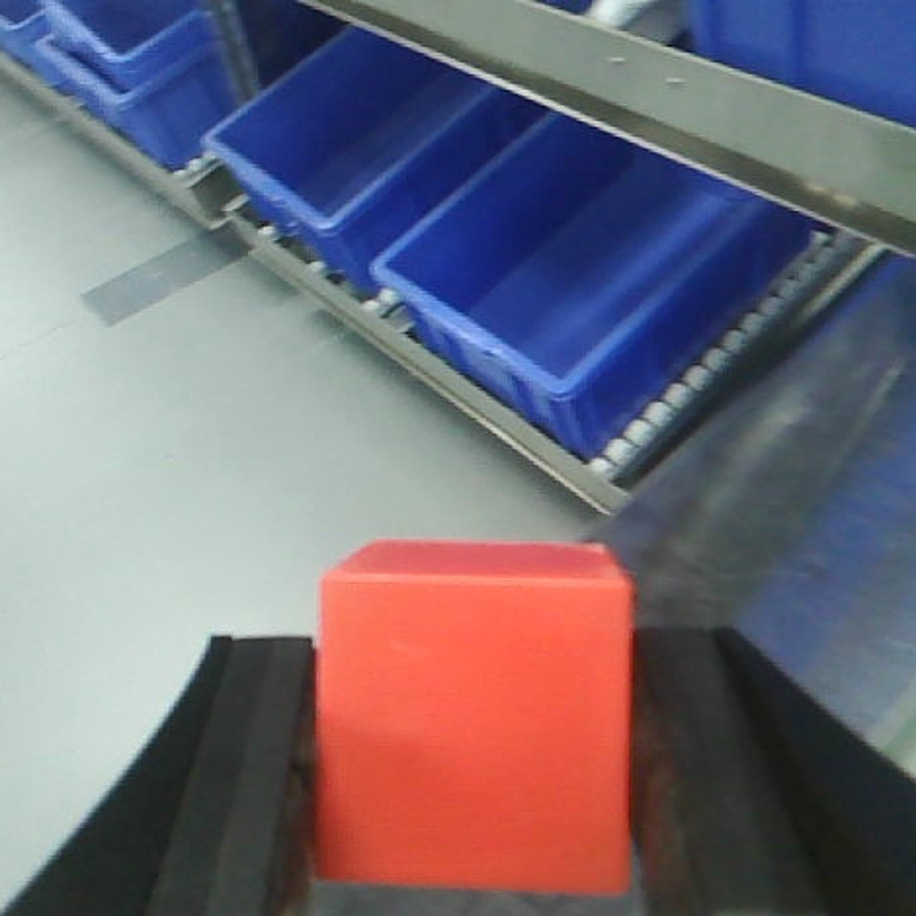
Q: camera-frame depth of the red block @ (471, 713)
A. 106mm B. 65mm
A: A.
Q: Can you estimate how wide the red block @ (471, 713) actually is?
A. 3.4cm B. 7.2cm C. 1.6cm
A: A.
